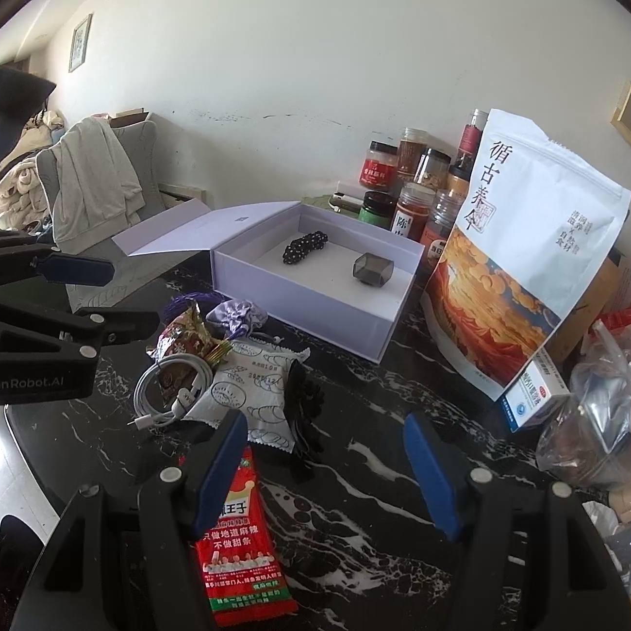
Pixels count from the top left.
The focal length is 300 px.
Would the horizontal pixel coordinate of the centre be larger than that of the tall white pouch bag at x=530, y=257?
no
Which direction, left or right from the camera's perspective, does the white printed sachet at x=254, y=393 travel if someone pushes it directly toward the small grey cube at x=372, y=270?
right
If you traced a finger across the picture starting from its right side, would it hit the small grey cube at x=372, y=270 after the red snack pack at x=234, y=539?
no
If this were one lens of a stereo pair, which would show the smaller disparity between left and right images: the lilac pouch at x=237, y=316 or the small grey cube at x=372, y=270?
the small grey cube
